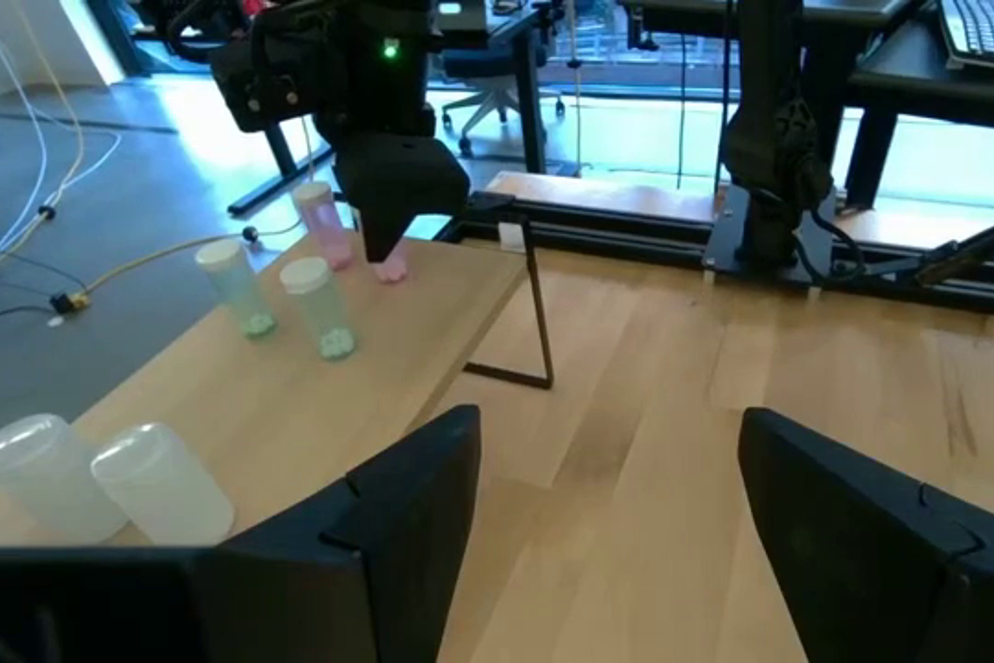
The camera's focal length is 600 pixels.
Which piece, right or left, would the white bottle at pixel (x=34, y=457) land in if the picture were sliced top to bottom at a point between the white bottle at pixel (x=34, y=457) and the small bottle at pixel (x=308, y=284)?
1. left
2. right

1.

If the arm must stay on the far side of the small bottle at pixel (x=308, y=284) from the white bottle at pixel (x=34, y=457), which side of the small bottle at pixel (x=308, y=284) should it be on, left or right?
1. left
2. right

2.

